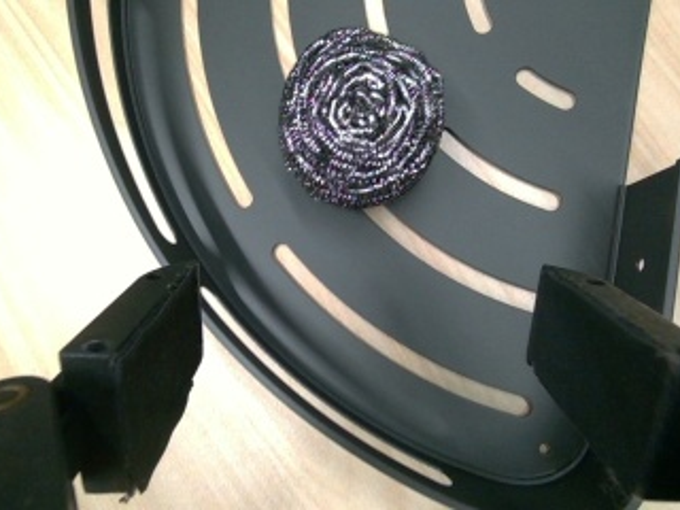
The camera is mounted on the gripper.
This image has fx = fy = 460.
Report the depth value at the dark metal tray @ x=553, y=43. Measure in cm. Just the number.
18.9
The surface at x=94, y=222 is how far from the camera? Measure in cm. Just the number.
19.8
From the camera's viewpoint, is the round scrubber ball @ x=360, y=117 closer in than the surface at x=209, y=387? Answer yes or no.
Yes.
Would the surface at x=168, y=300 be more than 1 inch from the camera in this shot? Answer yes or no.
Yes.
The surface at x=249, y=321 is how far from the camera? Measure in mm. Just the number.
188
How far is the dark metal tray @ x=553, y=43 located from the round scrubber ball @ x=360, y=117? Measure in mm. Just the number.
95
